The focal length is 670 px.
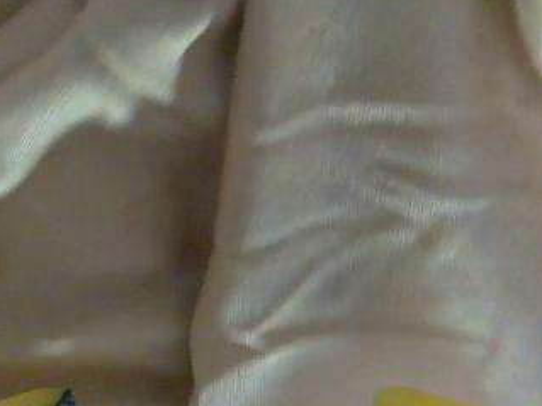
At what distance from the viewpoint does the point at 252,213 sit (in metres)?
0.10

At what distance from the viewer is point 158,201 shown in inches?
3.79

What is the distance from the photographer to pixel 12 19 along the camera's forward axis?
82mm

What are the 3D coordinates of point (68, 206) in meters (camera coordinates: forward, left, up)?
(0.094, 0.029, 0.000)

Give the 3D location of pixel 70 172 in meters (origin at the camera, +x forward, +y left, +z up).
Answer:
(0.092, 0.028, 0.004)

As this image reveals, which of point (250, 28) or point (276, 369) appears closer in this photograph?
point (250, 28)

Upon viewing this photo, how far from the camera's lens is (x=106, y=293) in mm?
101

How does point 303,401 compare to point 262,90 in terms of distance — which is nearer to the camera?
point 262,90

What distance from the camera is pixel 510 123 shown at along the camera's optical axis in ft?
0.34

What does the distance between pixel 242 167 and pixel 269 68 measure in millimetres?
14

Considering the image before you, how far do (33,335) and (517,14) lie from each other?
3.36 inches

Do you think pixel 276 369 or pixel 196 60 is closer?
pixel 196 60

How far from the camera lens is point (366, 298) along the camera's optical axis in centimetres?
10.8

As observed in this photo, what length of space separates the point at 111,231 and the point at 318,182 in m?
0.03

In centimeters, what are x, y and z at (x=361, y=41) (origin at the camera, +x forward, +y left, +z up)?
(9.0, -1.2, 2.2)

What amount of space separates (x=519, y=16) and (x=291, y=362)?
0.06m

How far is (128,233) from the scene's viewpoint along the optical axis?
98 mm

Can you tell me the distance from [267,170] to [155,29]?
0.03 meters

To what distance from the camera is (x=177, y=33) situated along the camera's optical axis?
82mm

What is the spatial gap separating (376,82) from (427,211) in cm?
2.3

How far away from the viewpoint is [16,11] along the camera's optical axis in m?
0.08
